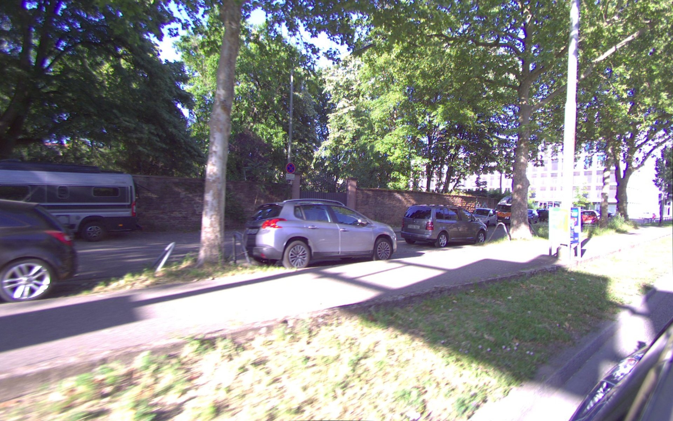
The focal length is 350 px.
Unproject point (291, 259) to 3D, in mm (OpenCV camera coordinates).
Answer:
(-846, 1040, 7169)

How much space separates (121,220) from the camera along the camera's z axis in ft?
44.1

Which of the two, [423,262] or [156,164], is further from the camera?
[156,164]

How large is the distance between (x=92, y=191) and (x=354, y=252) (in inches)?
414

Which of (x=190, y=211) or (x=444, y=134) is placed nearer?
(x=190, y=211)

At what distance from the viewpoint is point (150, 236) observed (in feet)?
48.1

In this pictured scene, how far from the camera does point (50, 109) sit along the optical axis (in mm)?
15407

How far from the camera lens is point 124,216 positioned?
44.1ft

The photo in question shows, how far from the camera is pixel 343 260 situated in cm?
940

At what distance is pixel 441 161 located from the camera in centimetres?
3152

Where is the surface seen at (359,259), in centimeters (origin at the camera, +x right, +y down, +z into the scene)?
(74, 140, 953)

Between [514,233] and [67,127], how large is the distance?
21527 mm

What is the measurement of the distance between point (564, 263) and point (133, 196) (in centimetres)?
1421

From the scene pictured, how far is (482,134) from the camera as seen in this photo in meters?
29.6

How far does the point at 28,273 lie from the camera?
490 cm

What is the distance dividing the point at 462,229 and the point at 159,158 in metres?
16.4

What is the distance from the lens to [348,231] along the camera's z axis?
8.20 meters

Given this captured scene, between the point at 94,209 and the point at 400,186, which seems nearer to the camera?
the point at 94,209

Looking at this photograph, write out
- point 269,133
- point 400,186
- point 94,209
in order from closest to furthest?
1. point 94,209
2. point 400,186
3. point 269,133

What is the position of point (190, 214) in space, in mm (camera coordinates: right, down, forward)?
(-7016, 403, 17256)

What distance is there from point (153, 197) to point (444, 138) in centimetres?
2577

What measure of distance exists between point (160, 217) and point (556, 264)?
1579 cm

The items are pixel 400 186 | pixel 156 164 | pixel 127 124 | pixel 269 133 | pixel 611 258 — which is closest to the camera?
pixel 611 258
